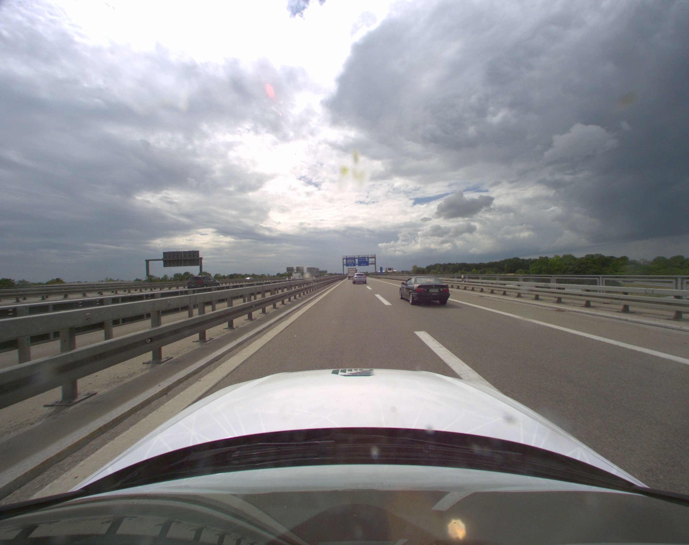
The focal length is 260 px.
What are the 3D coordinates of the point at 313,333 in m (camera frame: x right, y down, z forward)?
(-0.93, 1.58, 6.65)

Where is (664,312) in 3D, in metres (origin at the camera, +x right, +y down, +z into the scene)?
(9.68, 1.24, 7.90)

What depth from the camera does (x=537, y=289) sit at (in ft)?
39.6

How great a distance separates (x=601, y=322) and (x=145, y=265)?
87.5 meters

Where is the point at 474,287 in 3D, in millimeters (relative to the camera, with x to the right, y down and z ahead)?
(10271, 1307, 21235)

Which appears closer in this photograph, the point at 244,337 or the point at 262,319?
the point at 244,337

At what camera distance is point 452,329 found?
22.0 ft

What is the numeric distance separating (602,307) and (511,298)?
3.98m

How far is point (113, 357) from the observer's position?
10.3 ft

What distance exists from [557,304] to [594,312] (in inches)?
76.4

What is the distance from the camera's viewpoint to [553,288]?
1106 cm

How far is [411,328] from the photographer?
6830 millimetres

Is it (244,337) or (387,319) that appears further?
(387,319)

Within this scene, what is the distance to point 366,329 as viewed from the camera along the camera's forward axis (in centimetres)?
689

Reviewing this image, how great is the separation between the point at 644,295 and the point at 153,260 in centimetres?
8676

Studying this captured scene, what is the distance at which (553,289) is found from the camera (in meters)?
11.0

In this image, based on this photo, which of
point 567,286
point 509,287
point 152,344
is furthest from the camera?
point 509,287

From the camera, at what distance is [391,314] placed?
9163mm

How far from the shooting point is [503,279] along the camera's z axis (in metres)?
17.0

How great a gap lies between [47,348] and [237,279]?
43.9m

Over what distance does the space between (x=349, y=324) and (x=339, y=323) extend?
0.36 m

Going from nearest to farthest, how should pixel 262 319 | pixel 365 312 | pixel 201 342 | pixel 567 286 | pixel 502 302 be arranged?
pixel 201 342, pixel 262 319, pixel 365 312, pixel 567 286, pixel 502 302

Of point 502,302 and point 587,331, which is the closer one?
point 587,331
